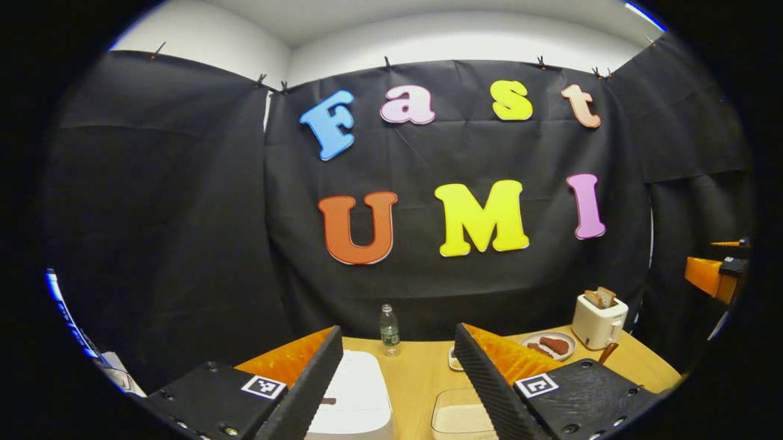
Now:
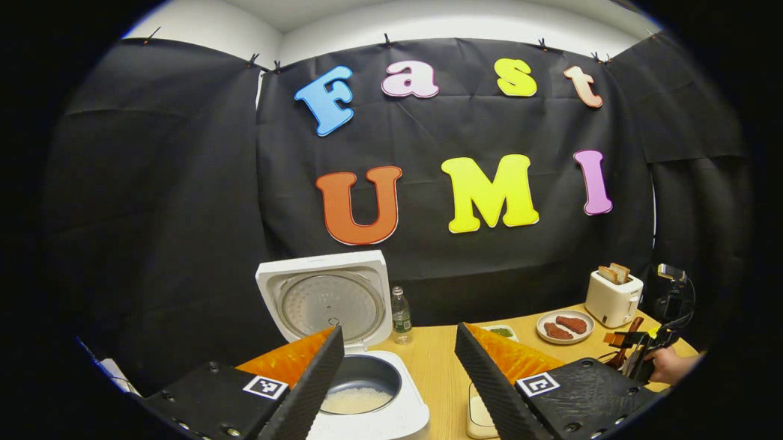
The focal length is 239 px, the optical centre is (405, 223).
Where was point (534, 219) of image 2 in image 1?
[524, 244]
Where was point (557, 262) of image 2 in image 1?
[546, 285]
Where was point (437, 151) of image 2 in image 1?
[432, 177]
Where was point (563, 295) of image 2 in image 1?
[548, 317]
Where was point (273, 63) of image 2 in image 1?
[280, 84]
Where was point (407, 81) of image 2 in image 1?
[404, 107]
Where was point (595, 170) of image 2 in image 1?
[588, 194]
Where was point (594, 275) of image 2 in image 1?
[580, 298]
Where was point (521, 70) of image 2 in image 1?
[517, 92]
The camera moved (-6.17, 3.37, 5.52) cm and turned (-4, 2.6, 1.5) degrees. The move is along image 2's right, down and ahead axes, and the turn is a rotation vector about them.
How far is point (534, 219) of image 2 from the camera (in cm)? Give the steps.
Match in image 1: (524, 244)
Lens distortion: too large to triangulate
Depth by eye ≈ 78.2 cm
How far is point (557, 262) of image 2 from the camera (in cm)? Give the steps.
Match in image 1: (546, 285)
Lens distortion: too large to triangulate
Depth by eye ≈ 76.6 cm
